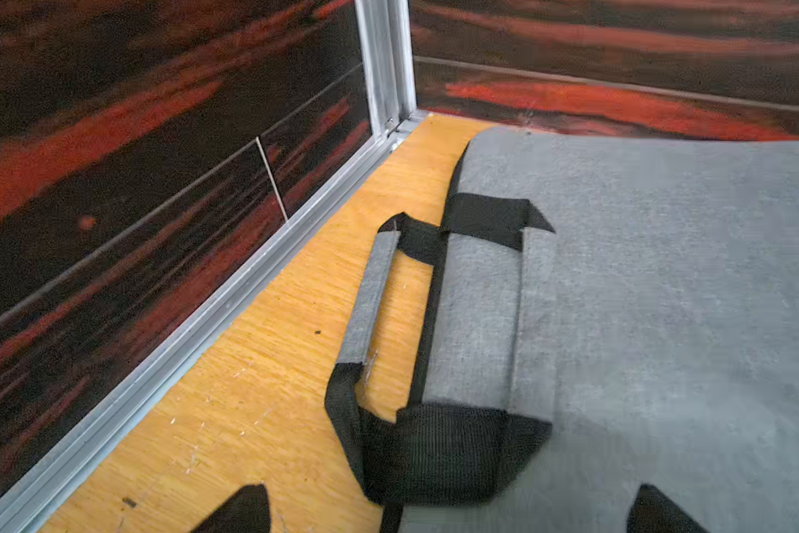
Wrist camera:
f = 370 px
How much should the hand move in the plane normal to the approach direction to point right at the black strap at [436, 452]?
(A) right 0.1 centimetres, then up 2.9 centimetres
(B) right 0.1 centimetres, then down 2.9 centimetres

B

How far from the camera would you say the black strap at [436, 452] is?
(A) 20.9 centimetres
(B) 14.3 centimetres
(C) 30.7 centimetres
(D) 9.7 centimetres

B

